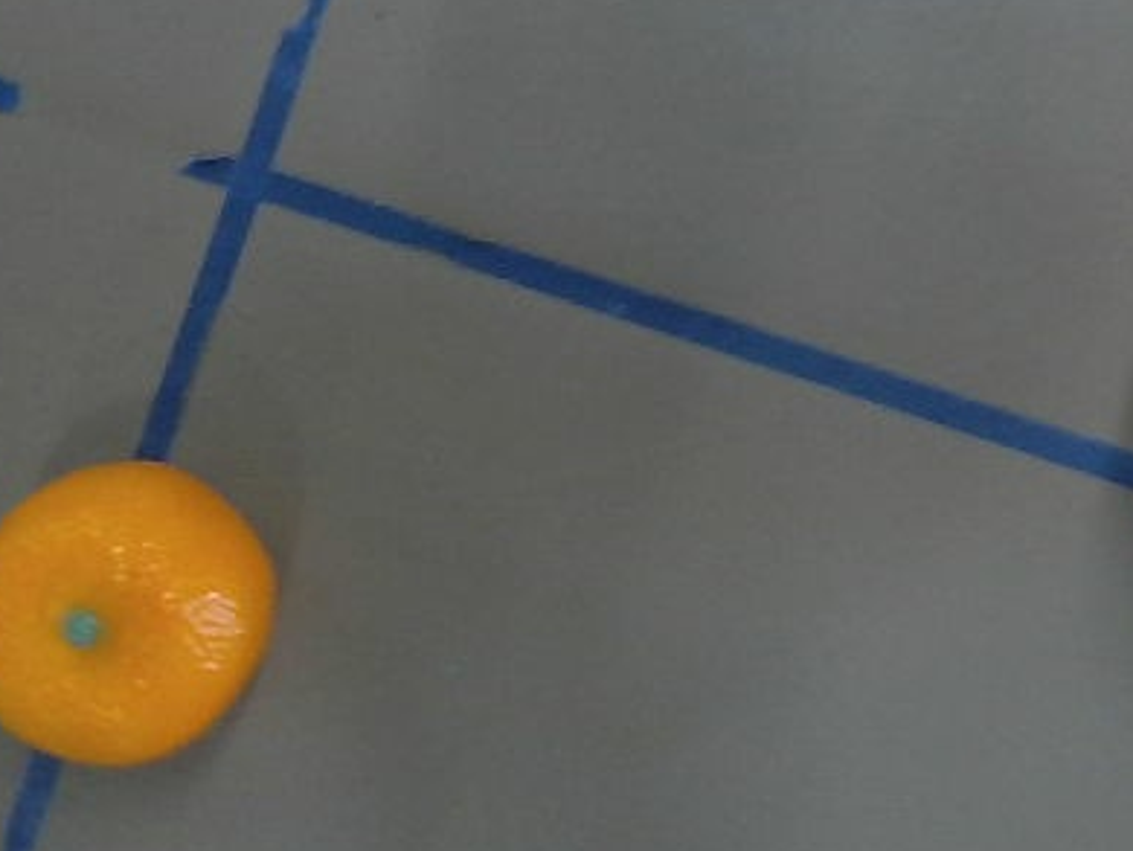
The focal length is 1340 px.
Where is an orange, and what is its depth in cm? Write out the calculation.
Location: (120, 599)
Endpoints: (4, 724), (226, 502)
Size in the image = √((226 − 4)² + (724 − 502)²) = 314 px
Physical size ≈ 7.9 cm
Distance = focal length × physical size ÷ size in the image = 1340 × 7.9 ÷ 314 = 33.7 cm
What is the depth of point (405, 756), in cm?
37.1
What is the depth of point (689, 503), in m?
0.372
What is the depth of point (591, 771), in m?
0.369
